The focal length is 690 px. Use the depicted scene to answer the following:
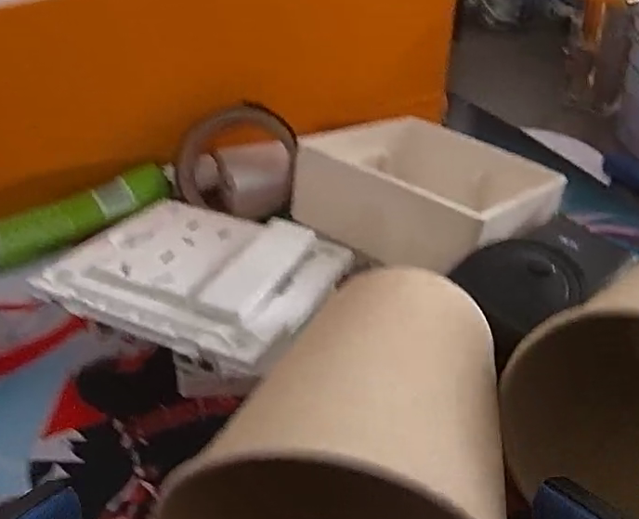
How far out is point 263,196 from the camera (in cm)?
30.4

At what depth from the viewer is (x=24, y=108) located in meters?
0.278

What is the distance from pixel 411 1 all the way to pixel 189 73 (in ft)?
0.363

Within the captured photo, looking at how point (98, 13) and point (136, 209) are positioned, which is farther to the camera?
point (136, 209)

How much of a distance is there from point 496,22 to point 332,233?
441 millimetres

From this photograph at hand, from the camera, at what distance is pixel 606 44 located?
0.435 m

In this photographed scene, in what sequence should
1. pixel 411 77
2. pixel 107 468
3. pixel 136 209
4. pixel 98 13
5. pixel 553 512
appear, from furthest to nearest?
pixel 411 77, pixel 136 209, pixel 98 13, pixel 107 468, pixel 553 512

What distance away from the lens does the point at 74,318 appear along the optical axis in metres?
0.259

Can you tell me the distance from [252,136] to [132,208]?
0.065m

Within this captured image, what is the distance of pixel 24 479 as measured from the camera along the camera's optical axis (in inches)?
7.52

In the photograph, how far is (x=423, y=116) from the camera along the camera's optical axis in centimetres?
34.9

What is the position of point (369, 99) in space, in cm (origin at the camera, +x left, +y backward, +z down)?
(-2.4, -33.3, -7.8)

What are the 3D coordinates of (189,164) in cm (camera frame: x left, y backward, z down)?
(5.7, -30.1, -4.2)

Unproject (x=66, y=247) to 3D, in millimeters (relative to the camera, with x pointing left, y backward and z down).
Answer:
(111, -290, -6)

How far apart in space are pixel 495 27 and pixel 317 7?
37.9cm

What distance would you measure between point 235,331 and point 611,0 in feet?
1.223

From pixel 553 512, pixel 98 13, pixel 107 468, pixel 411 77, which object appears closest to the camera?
pixel 553 512

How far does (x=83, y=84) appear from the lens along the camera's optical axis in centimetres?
28.2

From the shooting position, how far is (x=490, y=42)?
2.067 feet

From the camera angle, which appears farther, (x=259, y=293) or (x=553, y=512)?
(x=259, y=293)

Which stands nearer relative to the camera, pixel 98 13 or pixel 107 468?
pixel 107 468

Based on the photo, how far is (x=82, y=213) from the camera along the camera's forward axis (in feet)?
0.954

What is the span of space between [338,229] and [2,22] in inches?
6.53
